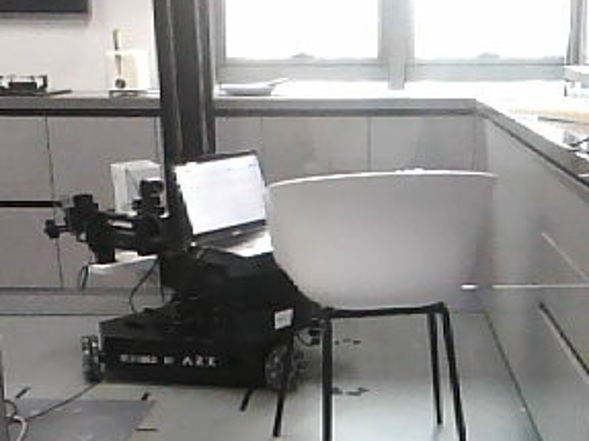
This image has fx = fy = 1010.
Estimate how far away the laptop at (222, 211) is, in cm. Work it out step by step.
Actual size ≈ 29.2 cm
Opposite edges: (218, 155), (225, 249)
Size in the image = √((225 − 218)² + (249 − 155)²) = 94 px
Distance from the camera = focal length × actual size ÷ size in the image = 1010 × 29.2 ÷ 94 = 313.7 cm
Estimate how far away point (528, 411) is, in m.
2.855
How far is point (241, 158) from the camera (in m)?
3.195
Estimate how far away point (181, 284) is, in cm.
326.3
